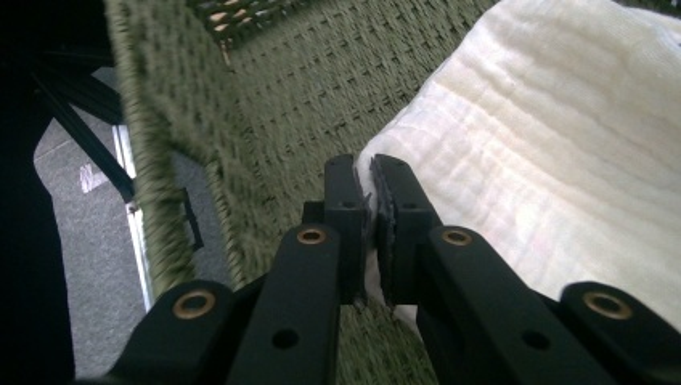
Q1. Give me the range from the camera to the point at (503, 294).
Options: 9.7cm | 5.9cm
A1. 5.9cm

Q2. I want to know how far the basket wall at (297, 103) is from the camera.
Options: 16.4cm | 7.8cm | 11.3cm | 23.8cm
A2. 23.8cm

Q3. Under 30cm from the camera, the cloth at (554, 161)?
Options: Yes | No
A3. Yes

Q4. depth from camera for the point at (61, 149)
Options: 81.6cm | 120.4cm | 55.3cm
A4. 120.4cm

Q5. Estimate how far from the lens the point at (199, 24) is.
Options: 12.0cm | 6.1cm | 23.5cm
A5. 23.5cm

